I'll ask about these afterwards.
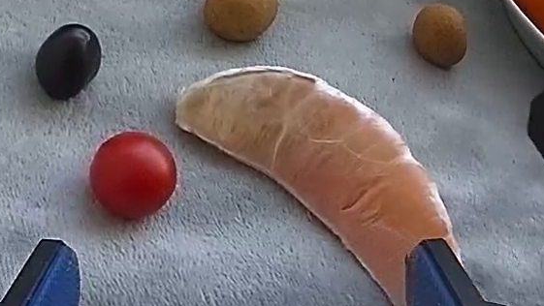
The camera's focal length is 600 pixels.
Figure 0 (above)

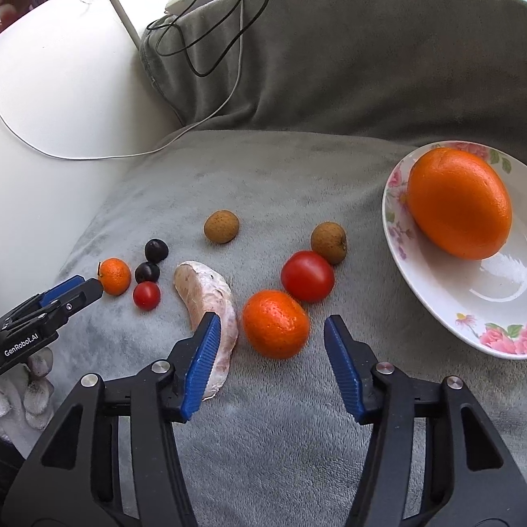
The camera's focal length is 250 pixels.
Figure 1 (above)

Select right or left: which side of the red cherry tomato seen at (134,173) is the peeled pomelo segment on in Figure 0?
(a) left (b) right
(b) right

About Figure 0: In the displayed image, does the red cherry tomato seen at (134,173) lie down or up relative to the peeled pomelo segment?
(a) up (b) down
(b) down

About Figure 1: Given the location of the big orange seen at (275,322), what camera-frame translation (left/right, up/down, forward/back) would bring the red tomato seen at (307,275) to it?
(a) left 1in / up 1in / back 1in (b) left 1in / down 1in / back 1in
(b) left 1in / down 1in / back 1in

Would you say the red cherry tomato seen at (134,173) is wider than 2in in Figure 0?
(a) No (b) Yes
(a) No

